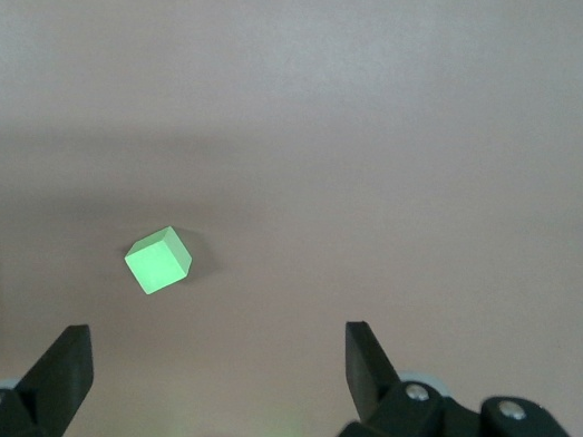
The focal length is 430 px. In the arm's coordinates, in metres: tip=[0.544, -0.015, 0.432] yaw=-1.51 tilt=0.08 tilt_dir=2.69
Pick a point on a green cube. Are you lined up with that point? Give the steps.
Green cube: at (158, 259)
Going straight down, the gripper lands at: (250, 156)
Offset right in the image ≈ -0.119 m
Offset up in the image ≈ -0.125 m
Image right, in the arm's axes = (cos(yaw), sin(yaw)) = (cos(-1.51), sin(-1.51)) = (0.061, -0.998)
Image up, in the arm's axes = (-sin(yaw), cos(yaw)) = (0.998, 0.061)
Move = offset right × image right + offset up × image up = -0.119 × (0.061, -0.998) + (-0.125) × (0.998, 0.061) = (-0.132, 0.111) m
New position = tip + move = (0.544, -0.015) + (-0.132, 0.111) = (0.412, 0.096) m
Distance to move = √((-0.132)² + 0.111²) = 0.172 m
Lined up (within 0.02 m)? 0.172 ≥ 0.02, so no
